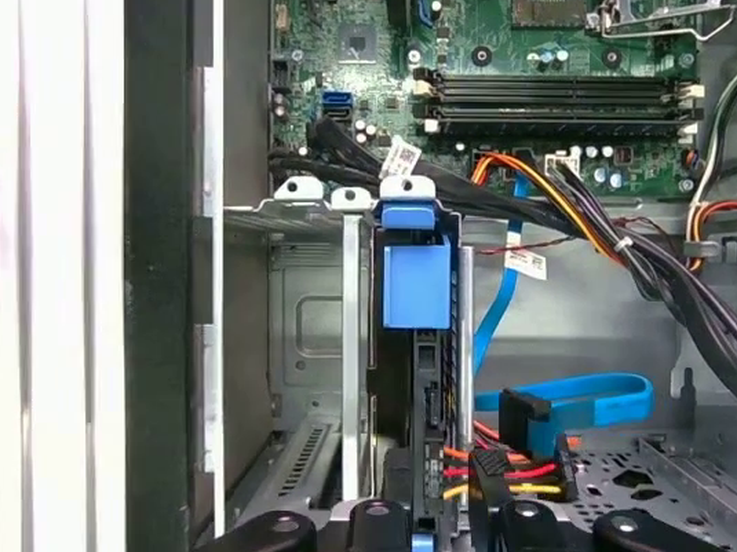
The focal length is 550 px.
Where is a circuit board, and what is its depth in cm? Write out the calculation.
Location: (338, 40)
Edges: (284, 63), (696, 63)
Span in pixels = 696 - 284 = 412 px
Physical span ≈ 23.7 cm
Depth = focal length × physical span / span in pixels = 550 × 23.7 / 412 = 31.6 cm
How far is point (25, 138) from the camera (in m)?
0.332
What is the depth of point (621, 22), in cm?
30.9
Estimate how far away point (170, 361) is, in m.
0.157
